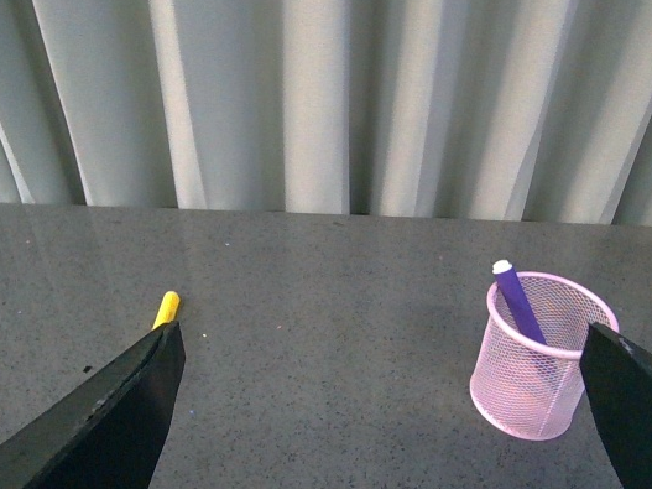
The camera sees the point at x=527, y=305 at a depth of 37 cm.
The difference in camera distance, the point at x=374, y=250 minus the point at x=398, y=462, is 24 cm.
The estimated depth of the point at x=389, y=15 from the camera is 56 cm.
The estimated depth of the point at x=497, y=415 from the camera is 38 cm.
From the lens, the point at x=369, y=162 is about 67 cm away.
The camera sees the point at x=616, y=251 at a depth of 61 cm.
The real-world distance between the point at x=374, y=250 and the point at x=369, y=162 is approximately 14 cm.
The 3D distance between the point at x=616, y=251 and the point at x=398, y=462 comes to 43 cm.
